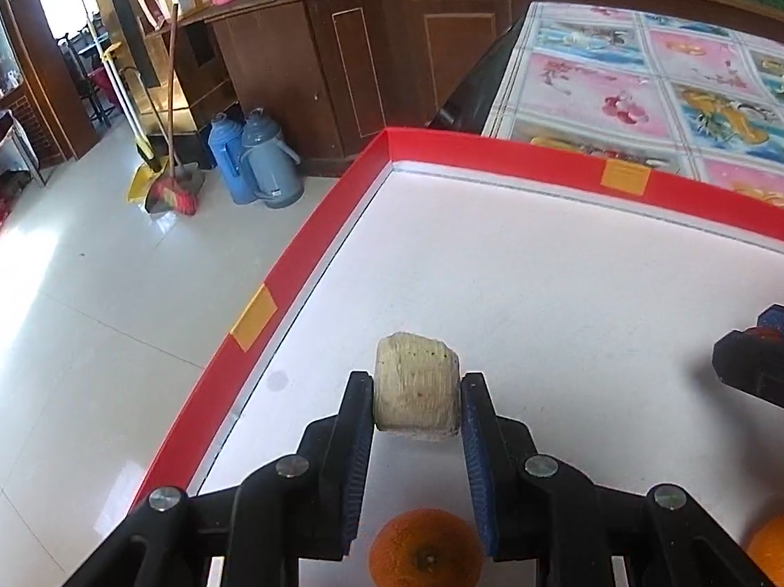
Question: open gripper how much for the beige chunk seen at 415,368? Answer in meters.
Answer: 0.022 m

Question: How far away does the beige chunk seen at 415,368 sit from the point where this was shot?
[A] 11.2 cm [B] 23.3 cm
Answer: A

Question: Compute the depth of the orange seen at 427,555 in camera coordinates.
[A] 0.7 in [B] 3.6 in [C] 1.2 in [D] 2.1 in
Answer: B

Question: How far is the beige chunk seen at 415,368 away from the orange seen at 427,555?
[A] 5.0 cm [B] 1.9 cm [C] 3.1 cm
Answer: A

